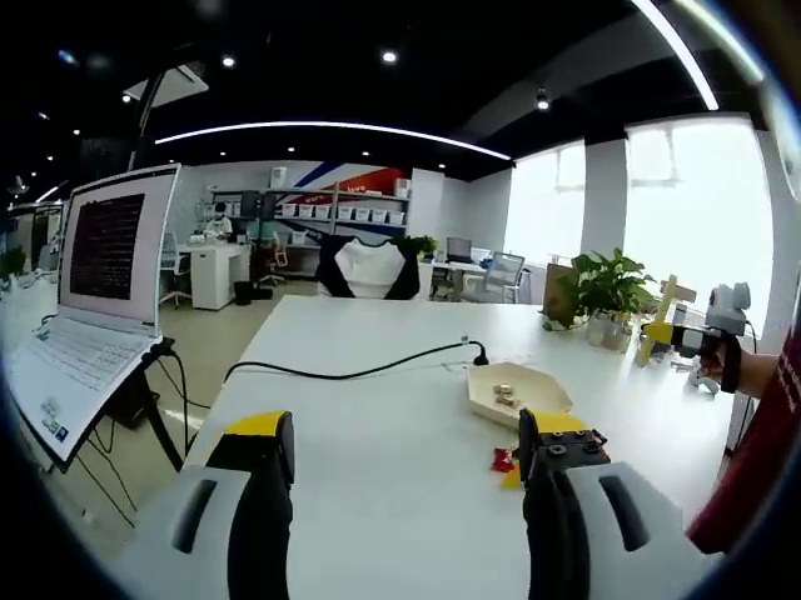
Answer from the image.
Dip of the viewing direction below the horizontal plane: 14°
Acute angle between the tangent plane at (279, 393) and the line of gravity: 90°
